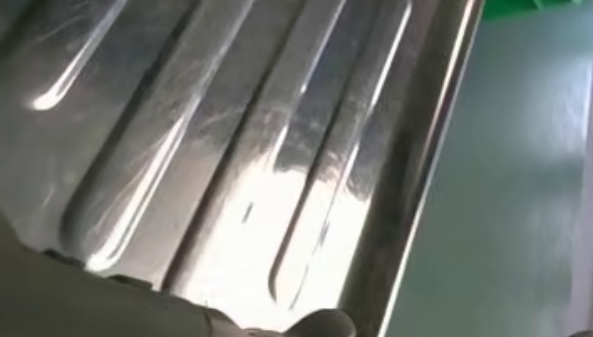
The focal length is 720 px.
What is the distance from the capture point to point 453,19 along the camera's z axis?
419mm

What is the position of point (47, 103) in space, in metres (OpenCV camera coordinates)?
(-0.074, -0.020, 0.238)

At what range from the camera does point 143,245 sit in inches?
10.22

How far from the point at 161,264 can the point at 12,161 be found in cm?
6.1

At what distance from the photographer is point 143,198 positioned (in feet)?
0.86

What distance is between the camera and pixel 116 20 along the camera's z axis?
25.8 cm

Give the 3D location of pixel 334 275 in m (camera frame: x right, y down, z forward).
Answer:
(0.018, 0.049, 0.332)

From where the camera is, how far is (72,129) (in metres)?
0.24

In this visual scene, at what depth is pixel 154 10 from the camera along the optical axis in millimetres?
270

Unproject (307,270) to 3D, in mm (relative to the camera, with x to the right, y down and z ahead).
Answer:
(6, 45, 319)

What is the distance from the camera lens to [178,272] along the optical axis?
0.27m

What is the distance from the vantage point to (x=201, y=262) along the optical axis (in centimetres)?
27.8

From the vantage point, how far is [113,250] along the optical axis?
0.25 meters
